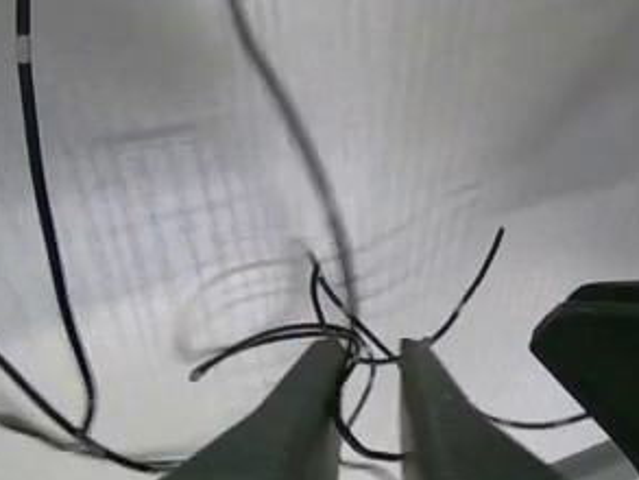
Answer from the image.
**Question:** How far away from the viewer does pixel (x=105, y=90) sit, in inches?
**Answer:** 5.8 in

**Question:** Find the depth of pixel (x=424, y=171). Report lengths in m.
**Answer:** 0.187 m

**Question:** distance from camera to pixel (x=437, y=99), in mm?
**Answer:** 176 mm

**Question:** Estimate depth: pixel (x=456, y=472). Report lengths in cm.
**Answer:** 8.4 cm

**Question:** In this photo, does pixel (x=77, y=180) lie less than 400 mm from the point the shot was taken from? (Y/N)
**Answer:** Y

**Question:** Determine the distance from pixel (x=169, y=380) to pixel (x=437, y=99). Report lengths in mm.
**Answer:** 87 mm

